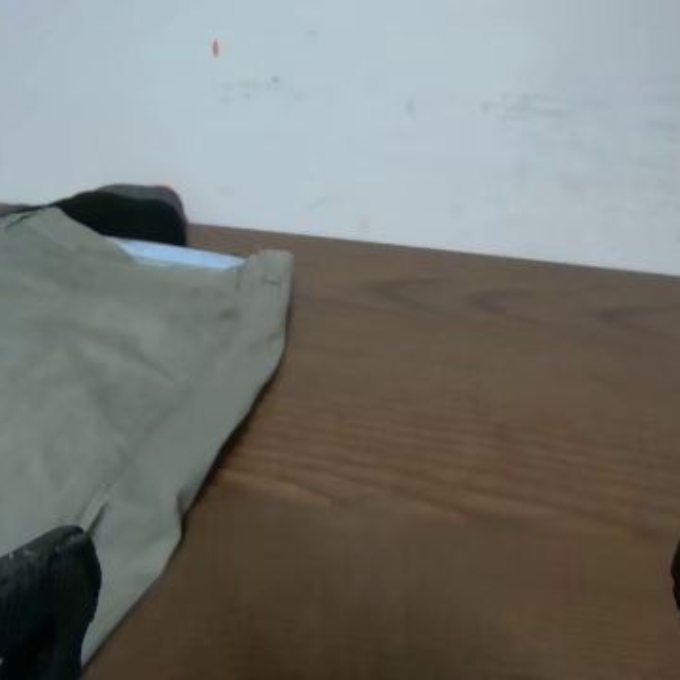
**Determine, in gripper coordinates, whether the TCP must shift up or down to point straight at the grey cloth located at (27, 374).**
Go down.

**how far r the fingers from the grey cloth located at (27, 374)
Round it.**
Around 30 centimetres, I'd say.

